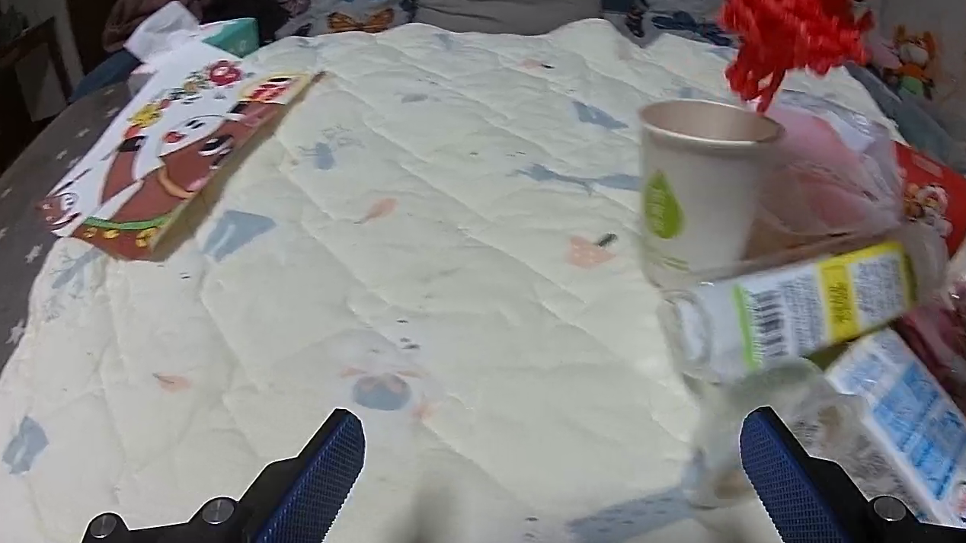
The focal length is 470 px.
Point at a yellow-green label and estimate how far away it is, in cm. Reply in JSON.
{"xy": [661, 208], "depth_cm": 20.2}
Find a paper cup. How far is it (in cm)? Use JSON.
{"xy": [708, 153], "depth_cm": 17.5}
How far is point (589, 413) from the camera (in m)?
0.19
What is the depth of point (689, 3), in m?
1.26
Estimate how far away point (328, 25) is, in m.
1.20
